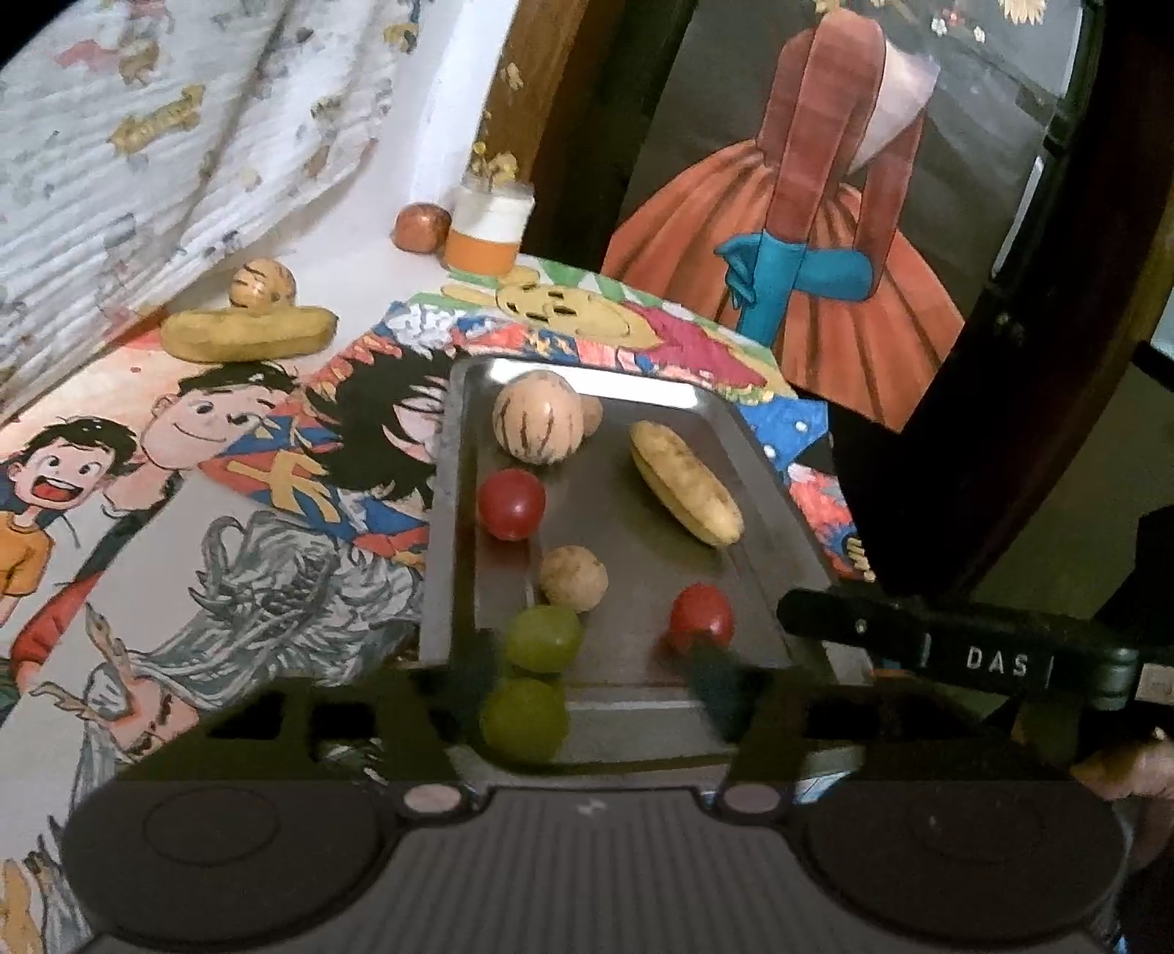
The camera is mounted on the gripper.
Suppose a bug flipped the camera feed horizontally. Would the banana then show up to the right or left of the apple?
A) left B) right
A) left
Is it untrue that the banana is not right of the apple?
A) no B) yes
B) yes
